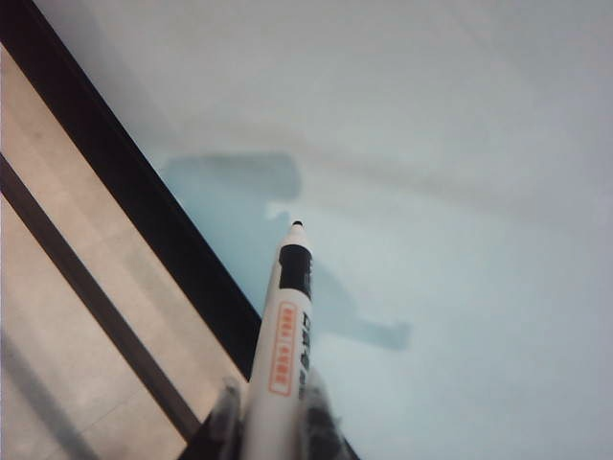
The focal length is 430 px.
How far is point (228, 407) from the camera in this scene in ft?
0.283

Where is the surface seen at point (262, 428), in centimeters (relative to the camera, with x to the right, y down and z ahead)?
(-1.1, 4.3, 9.4)

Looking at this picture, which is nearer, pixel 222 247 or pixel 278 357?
pixel 278 357

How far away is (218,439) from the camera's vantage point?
80 millimetres

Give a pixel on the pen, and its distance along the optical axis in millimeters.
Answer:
[284, 335], 119 millimeters

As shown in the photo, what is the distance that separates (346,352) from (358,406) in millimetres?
48

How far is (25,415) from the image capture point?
74.7cm

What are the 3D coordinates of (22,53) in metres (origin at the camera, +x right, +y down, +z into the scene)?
(-0.215, -0.130, 0.323)

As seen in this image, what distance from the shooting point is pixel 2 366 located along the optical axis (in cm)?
73.5

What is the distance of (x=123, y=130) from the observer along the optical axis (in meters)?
0.332

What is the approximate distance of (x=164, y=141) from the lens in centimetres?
30.5

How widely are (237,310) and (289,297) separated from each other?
8.06 inches

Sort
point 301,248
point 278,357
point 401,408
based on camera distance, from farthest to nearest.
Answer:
point 401,408
point 301,248
point 278,357

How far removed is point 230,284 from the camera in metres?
0.332

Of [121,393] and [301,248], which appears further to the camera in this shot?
[121,393]

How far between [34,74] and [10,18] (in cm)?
5.1

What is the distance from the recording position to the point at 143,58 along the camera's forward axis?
27.7 cm

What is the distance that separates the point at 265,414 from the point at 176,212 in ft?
0.843
